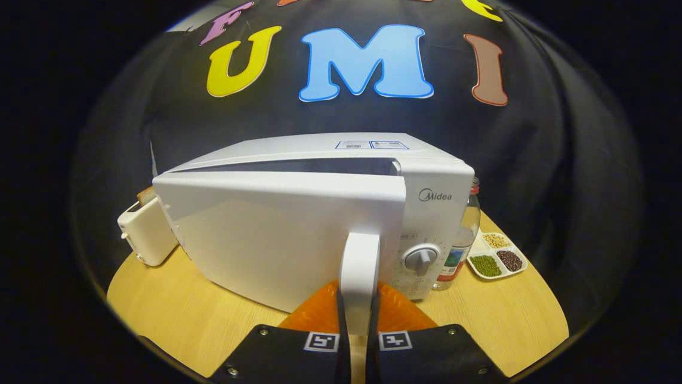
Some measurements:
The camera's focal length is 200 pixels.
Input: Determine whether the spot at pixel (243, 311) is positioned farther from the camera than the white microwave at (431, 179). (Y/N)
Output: Y
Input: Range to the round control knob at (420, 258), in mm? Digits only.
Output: 176
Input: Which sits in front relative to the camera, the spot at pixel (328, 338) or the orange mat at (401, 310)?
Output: spot at pixel (328, 338)
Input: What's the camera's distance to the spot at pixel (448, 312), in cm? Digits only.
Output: 21.0
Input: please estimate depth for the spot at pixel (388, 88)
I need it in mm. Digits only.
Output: 429
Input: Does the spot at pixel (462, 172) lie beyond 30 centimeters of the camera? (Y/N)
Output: N
